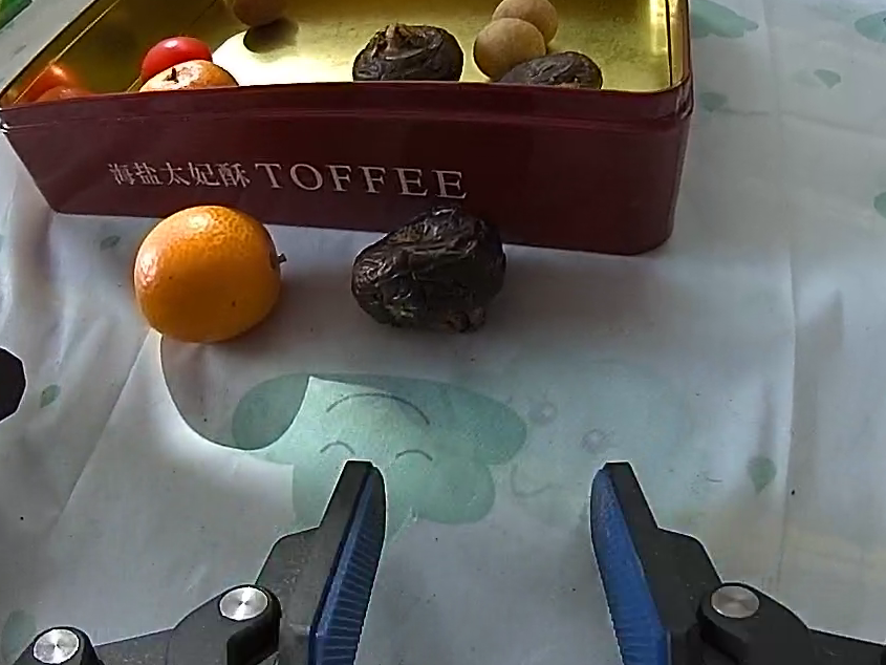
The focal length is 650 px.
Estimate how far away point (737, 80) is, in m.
0.222
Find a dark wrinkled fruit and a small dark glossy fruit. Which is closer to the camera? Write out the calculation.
Dark wrinkled fruit: at (434, 272), depth ≈ 14.2 cm
Small dark glossy fruit: at (562, 68), depth ≈ 18.5 cm
Comparison: 14.2 < 18.5
Closer: dark wrinkled fruit
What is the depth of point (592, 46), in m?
0.240
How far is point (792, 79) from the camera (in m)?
0.223
